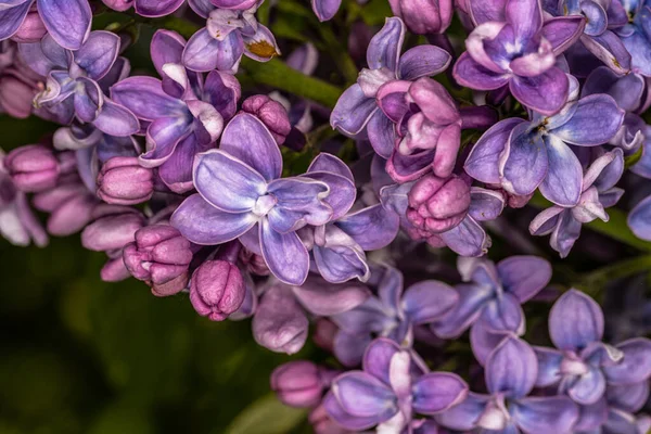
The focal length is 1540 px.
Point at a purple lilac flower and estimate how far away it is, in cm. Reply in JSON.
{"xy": [178, 111], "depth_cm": 18.1}
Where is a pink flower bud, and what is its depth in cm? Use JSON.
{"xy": [217, 290], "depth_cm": 17.7}
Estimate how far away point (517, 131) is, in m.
0.173
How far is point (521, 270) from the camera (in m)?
0.200
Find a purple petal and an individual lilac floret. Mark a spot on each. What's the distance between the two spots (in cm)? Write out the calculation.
Purple petal: at (209, 222), depth ≈ 17.6 cm
Individual lilac floret: at (254, 200), depth ≈ 17.6 cm
Difference across the image ≈ 0.6 cm
Depth difference = 17.6 − 17.6 = 0.0 cm
Total distance = √(difference across the image² + depth difference²) = √(0.6² + 0.0²) = 0.6 cm
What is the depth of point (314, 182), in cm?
17.3
